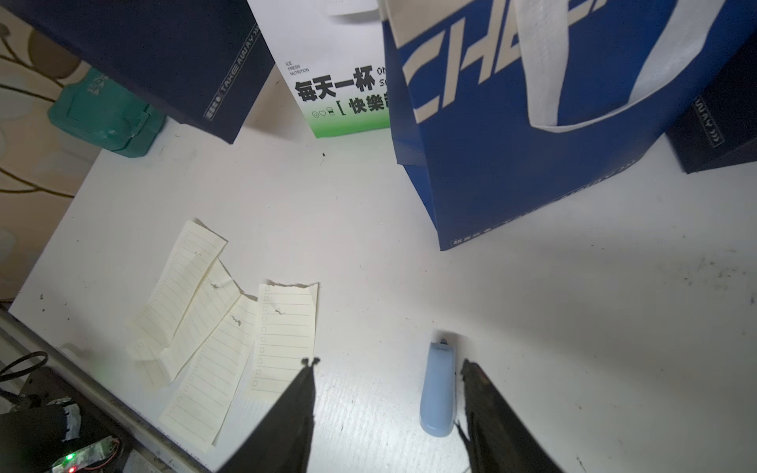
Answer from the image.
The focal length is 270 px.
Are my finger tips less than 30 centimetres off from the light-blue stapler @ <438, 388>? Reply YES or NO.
YES.
